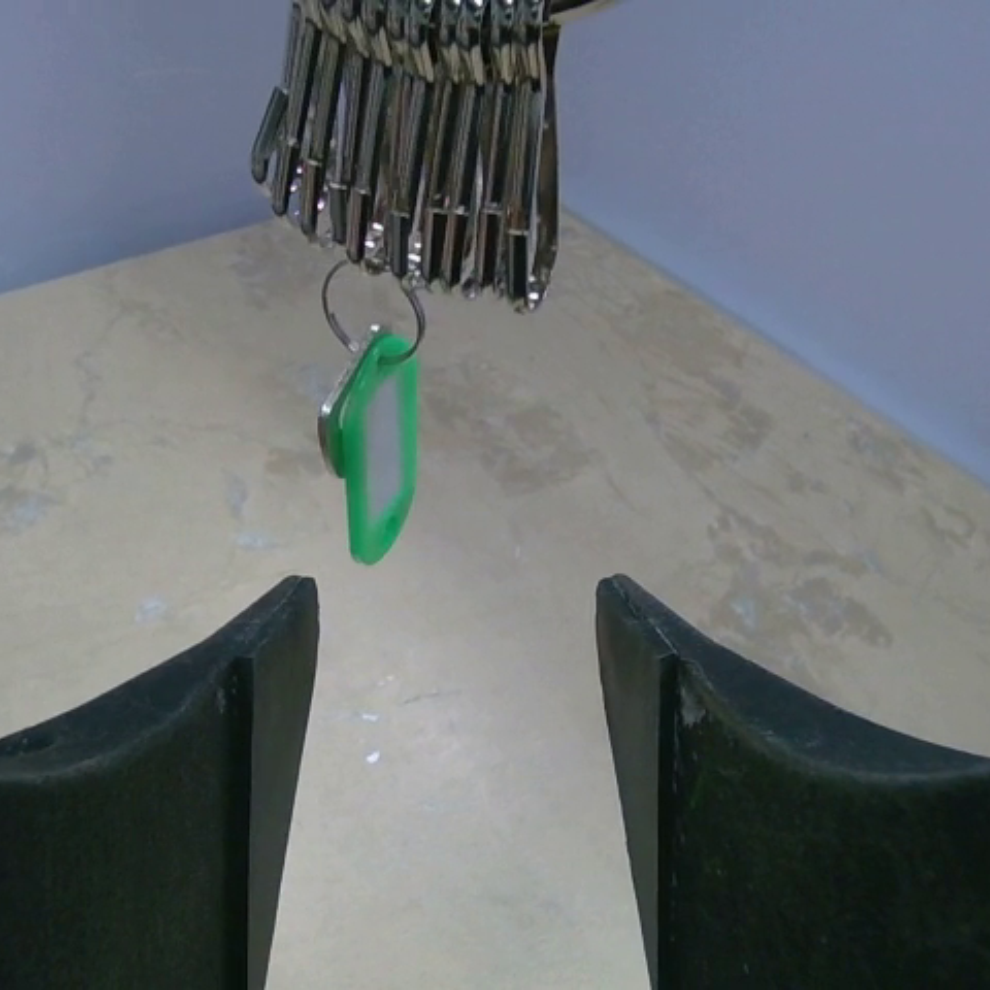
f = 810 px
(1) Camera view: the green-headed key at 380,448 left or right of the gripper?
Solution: left
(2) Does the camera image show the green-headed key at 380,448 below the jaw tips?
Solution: no
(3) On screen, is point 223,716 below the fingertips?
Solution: yes
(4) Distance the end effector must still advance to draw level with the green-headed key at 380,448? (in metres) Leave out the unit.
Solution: 0.016
